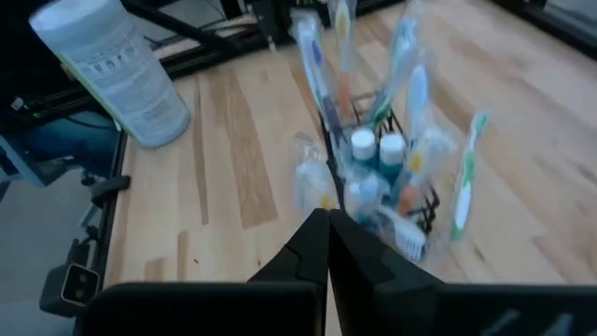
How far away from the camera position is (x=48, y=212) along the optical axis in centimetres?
168.0

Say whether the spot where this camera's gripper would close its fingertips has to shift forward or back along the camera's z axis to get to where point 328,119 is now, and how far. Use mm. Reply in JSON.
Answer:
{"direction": "forward", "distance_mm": 204}

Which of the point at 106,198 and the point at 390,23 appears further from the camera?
the point at 390,23

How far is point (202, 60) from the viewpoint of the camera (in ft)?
2.08

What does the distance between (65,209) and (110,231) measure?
1611mm

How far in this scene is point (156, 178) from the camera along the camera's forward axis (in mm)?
468

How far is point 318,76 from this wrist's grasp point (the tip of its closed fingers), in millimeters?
210

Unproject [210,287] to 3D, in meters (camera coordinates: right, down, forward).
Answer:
(-0.010, 0.014, 0.035)

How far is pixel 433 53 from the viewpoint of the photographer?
514mm

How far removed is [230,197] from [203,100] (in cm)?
24.4

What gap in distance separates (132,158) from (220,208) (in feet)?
0.71

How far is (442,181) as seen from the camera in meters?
0.36

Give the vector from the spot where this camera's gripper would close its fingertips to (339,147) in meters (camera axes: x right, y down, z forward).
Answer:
(0.032, -0.041, 0.210)

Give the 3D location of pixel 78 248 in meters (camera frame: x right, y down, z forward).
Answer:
(-0.274, 0.098, 0.374)

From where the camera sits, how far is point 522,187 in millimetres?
338

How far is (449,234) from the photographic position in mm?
324

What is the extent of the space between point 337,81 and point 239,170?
206 millimetres

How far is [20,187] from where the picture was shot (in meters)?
1.87

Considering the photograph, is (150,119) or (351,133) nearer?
(351,133)

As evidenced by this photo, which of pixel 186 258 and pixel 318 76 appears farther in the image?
pixel 186 258

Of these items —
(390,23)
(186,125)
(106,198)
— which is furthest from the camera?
(390,23)

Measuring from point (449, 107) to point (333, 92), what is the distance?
22.0 centimetres

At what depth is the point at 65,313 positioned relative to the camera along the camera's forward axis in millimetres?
325

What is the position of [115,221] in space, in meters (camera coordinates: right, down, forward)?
(-0.264, 0.075, 0.433)

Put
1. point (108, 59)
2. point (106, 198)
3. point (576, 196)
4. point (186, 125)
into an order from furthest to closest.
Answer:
point (186, 125) > point (106, 198) > point (108, 59) > point (576, 196)

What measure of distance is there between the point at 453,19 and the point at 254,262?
560mm

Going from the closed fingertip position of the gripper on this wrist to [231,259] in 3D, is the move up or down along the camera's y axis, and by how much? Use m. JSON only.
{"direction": "down", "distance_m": 0.088}
